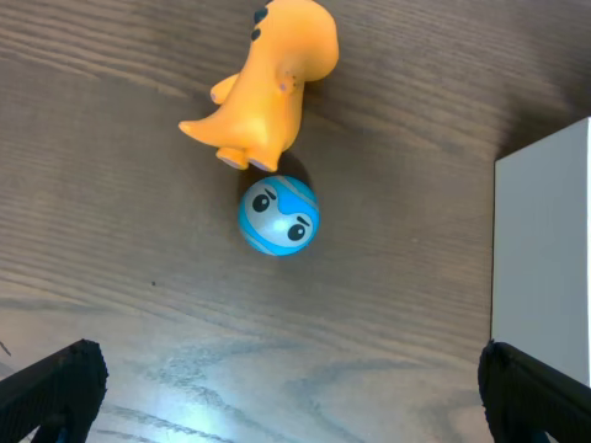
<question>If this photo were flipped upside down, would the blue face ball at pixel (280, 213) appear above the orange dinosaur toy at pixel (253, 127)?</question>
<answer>yes</answer>
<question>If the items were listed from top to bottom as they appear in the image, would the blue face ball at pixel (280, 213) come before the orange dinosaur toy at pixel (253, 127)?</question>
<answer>no</answer>
